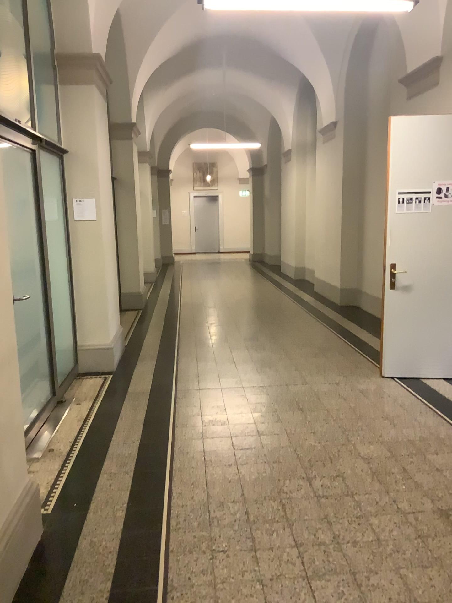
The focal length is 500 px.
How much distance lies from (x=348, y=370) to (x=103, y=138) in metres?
3.28

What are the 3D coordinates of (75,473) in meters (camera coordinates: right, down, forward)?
(-0.91, 1.09, 3.05)

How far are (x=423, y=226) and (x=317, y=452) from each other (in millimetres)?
2330

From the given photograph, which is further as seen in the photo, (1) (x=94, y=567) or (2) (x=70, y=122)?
(2) (x=70, y=122)

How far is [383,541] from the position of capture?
7.79 ft

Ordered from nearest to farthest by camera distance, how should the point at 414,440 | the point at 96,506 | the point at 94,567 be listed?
the point at 94,567
the point at 96,506
the point at 414,440

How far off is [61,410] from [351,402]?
2341 millimetres

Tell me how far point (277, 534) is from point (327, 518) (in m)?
0.29

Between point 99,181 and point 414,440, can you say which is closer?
point 414,440

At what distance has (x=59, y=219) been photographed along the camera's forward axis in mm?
4832

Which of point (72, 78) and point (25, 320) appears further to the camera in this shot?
point (72, 78)

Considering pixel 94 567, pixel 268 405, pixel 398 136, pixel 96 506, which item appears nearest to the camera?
pixel 94 567

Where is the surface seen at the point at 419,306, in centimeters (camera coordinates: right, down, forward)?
(178, 10, 459)

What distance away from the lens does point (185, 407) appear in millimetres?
4102

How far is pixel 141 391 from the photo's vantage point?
451 cm

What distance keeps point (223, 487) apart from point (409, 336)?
101 inches

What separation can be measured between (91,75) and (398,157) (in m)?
2.92

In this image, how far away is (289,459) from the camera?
3189mm

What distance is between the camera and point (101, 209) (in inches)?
193

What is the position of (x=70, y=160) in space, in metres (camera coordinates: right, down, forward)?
(-1.50, -1.31, 4.85)

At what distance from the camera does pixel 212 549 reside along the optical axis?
235 centimetres

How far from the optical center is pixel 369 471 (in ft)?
9.89

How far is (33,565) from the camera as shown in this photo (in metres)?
2.27
